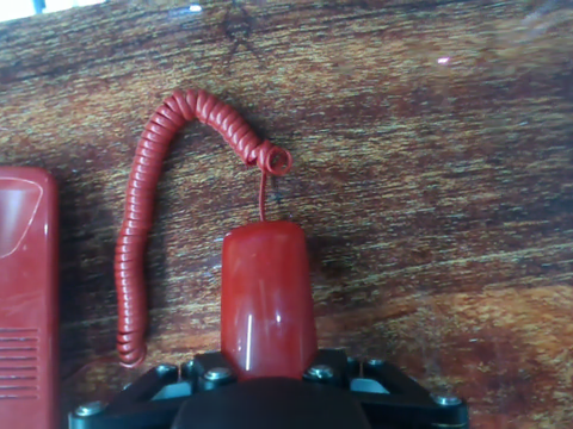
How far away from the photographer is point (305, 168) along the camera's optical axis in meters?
0.301

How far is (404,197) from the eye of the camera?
304mm

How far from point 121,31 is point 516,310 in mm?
271

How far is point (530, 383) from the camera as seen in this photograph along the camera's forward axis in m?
0.316

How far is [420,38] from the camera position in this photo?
0.964 ft

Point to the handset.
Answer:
(266, 292)

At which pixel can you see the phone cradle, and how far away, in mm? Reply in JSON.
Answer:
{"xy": [0, 215], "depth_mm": 277}

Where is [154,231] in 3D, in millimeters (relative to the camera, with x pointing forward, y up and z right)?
(305, -10, -75)

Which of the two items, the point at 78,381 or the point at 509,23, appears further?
the point at 78,381

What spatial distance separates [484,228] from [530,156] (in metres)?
0.047

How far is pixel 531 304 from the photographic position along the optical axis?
0.311 metres

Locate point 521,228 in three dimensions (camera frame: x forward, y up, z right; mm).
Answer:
(306, -8, 132)

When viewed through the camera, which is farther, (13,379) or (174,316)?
(174,316)

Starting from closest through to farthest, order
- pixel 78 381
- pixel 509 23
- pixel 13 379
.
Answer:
1. pixel 13 379
2. pixel 509 23
3. pixel 78 381

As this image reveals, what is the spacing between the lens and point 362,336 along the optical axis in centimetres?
31.3

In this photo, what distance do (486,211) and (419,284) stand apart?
5.5 centimetres

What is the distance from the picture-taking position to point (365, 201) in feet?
0.996

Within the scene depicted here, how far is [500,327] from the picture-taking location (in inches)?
12.30
